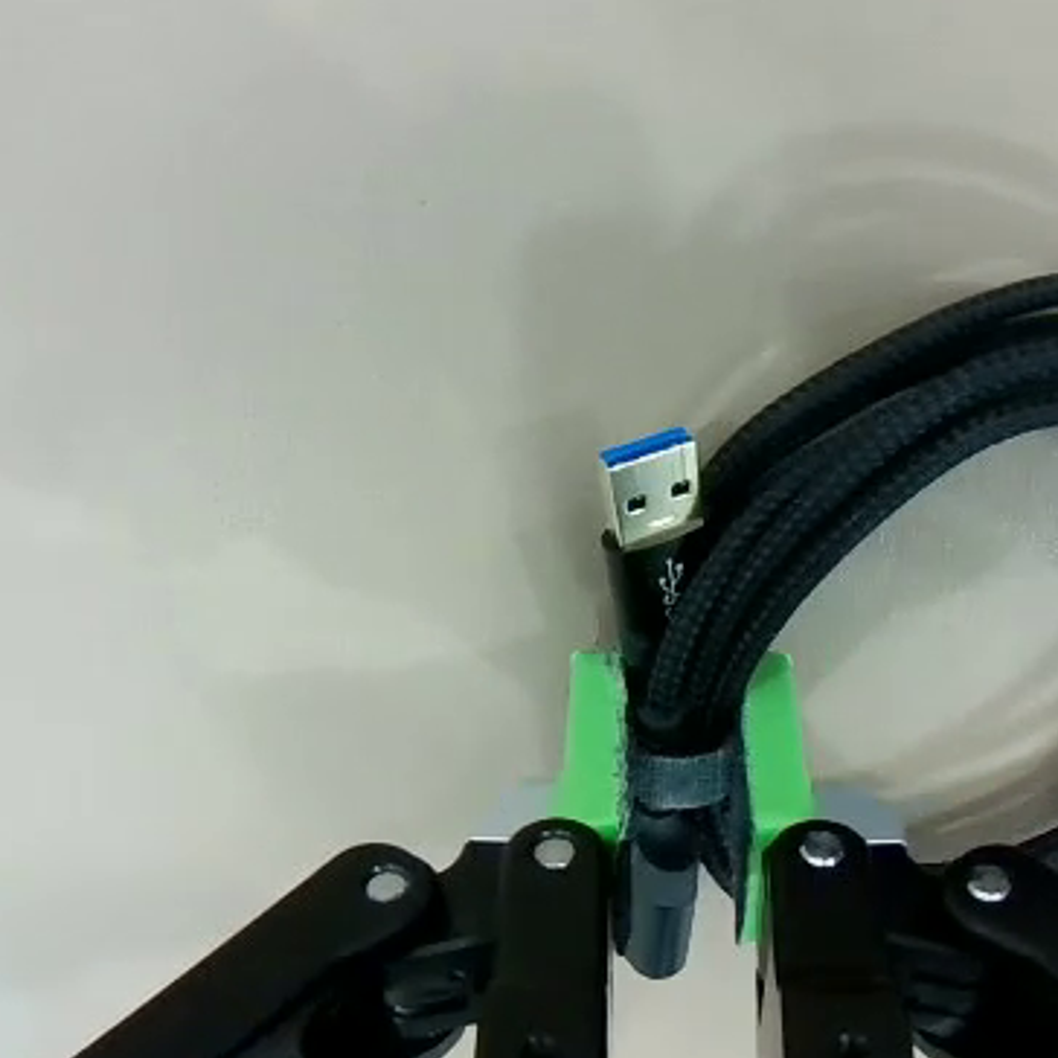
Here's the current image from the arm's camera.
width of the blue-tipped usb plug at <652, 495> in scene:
1.1 cm
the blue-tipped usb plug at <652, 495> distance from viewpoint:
12.8 cm
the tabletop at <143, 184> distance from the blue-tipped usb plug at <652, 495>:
8.1 cm
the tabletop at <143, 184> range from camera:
12.8 cm
